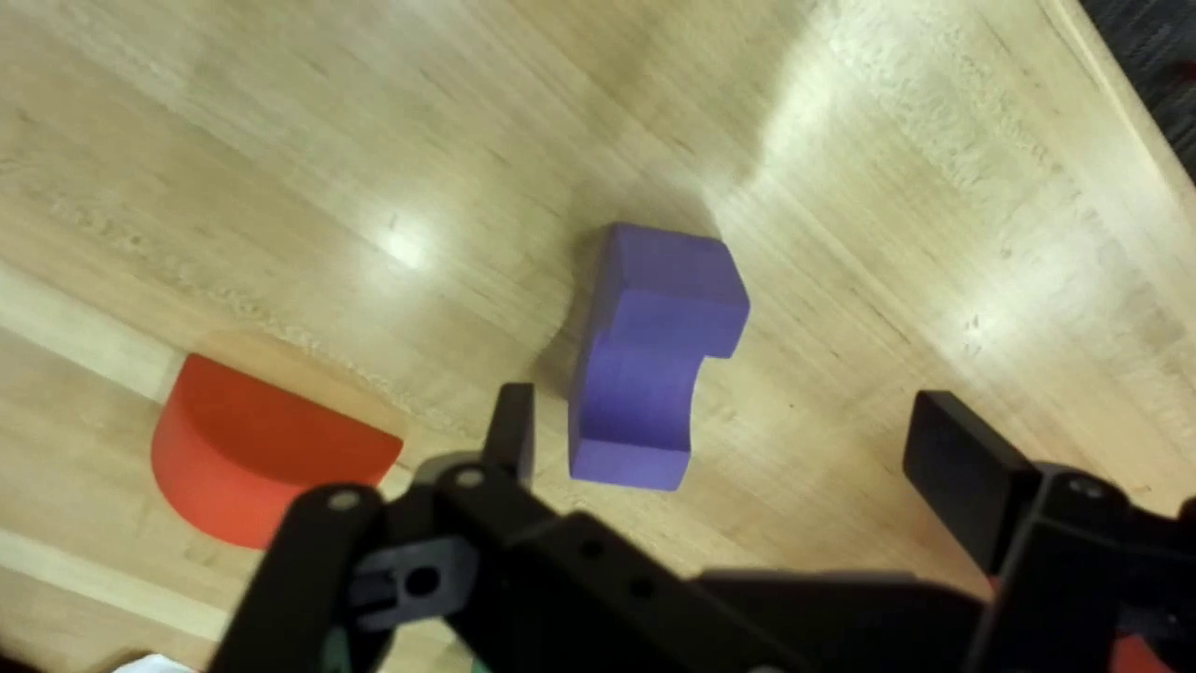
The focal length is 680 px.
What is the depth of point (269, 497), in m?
0.22
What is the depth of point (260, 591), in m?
0.09
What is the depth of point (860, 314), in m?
0.24
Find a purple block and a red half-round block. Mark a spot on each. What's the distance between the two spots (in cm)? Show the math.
Purple block: at (670, 307), depth: about 18.4 cm
Red half-round block: at (250, 445), depth: about 22.3 cm
Gap in the image plane: about 13.9 cm
Depth gap = 22.3 - 18.4 = 3.9 cm
Straight-line distance = sqrt(gap in the image plane^2 + depth gap^2) = sqrt(13.9^2 + 3.9^2) = 14.4 cm
